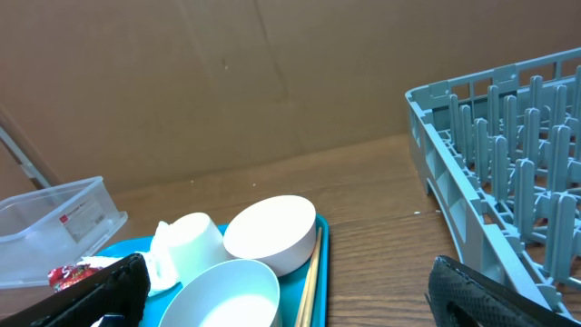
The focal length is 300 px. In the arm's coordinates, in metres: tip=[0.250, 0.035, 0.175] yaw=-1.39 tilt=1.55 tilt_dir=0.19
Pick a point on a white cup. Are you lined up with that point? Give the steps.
White cup: pixel (196, 250)
Spot straight below the gripper: below the picture
Error right in the picture ≈ -0.147 m
Error up in the picture ≈ 0.182 m
Picture right, in the arm's axes = (cos(yaw), sin(yaw)) = (cos(-1.39), sin(-1.39)) = (0.180, -0.984)
Picture up, in the arm's axes = (-sin(yaw), cos(yaw)) = (0.984, 0.180)
Move = error right · picture right + error up · picture up = -0.147 · (0.180, -0.984) + 0.182 · (0.984, 0.180) = (0.153, 0.177) m
Goal = tip + move = (0.250, 0.035) + (0.153, 0.177) = (0.403, 0.212) m
Length of the move = √(0.153² + 0.177²) = 0.234 m
Lined up (within 0.02 m)? 0.234 ≥ 0.02, so no
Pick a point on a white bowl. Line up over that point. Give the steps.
White bowl: pixel (269, 235)
Spot straight below the gripper: below the picture
Error right in the picture ≈ -0.070 m
Error up in the picture ≈ 0.208 m
Picture right, in the arm's axes = (cos(yaw), sin(yaw)) = (cos(-1.39), sin(-1.39)) = (0.180, -0.984)
Picture up, in the arm's axes = (-sin(yaw), cos(yaw)) = (0.984, 0.180)
Move = error right · picture right + error up · picture up = -0.070 · (0.180, -0.984) + 0.208 · (0.984, 0.180) = (0.192, 0.106) m
Goal = tip + move = (0.250, 0.035) + (0.192, 0.106) = (0.442, 0.141) m
Length of the move = √(0.192² + 0.106²) = 0.219 m
Lined up already (within 0.02 m)? 0.219 ≥ 0.02, so no
